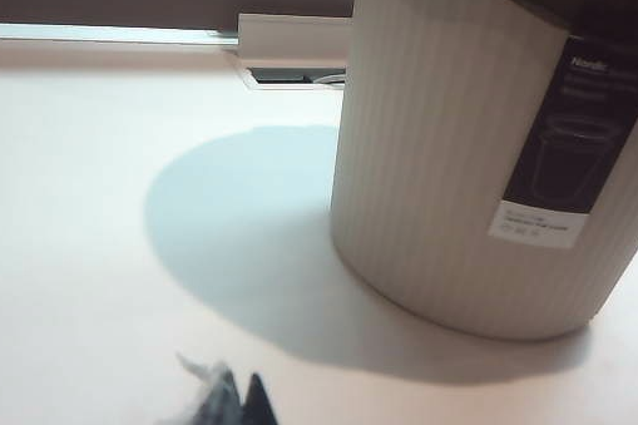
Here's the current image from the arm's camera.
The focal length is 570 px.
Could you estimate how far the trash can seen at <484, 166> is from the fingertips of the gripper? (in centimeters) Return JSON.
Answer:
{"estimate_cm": 20.6}
